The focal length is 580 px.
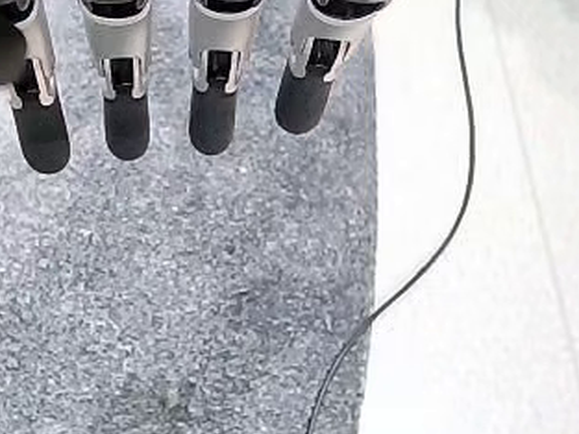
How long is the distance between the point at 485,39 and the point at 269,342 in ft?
1.697

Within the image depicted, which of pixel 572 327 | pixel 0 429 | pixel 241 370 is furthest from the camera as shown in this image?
pixel 572 327

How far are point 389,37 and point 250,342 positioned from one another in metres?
0.444

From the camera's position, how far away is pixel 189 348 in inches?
22.25

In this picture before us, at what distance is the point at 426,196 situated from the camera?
2.408 ft

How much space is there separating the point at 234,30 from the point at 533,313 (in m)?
0.640

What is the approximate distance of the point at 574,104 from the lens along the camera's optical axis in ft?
2.842

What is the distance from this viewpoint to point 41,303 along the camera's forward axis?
53.2 centimetres

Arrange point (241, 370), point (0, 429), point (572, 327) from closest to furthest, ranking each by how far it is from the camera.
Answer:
point (0, 429), point (241, 370), point (572, 327)

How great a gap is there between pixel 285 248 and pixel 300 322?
82 mm

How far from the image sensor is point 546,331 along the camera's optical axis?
711 millimetres

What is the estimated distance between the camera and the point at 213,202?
0.637 m

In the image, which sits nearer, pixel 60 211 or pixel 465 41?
pixel 60 211

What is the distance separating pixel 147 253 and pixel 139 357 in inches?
4.26

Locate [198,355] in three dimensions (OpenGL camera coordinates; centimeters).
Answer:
(-8.7, -13.7, -56.5)

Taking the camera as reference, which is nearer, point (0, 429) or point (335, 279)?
point (0, 429)

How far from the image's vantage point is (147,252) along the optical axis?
1.934 ft

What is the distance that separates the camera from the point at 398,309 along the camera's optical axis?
663 mm

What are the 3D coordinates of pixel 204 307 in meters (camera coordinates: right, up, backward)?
(-0.084, -0.092, -0.586)

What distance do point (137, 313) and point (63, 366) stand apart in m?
0.089

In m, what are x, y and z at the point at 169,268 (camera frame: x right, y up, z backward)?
(-0.121, -0.053, -0.590)

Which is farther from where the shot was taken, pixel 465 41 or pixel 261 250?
pixel 465 41

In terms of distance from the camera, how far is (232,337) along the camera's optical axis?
58.5 centimetres
